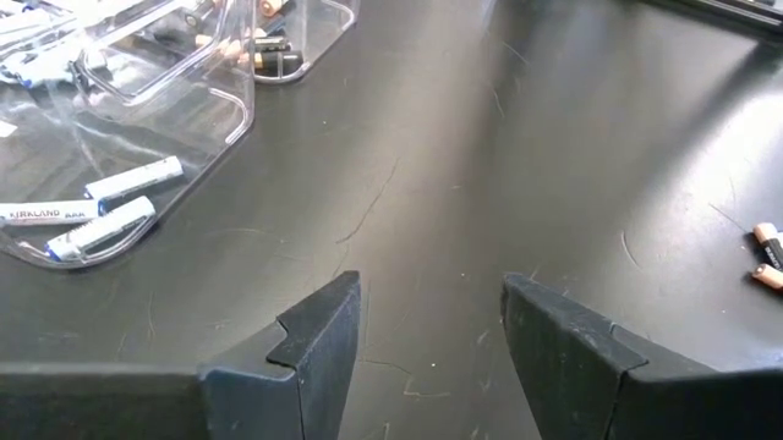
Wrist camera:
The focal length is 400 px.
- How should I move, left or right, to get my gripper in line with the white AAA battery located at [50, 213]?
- Left
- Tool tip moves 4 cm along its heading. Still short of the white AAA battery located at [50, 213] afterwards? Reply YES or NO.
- YES
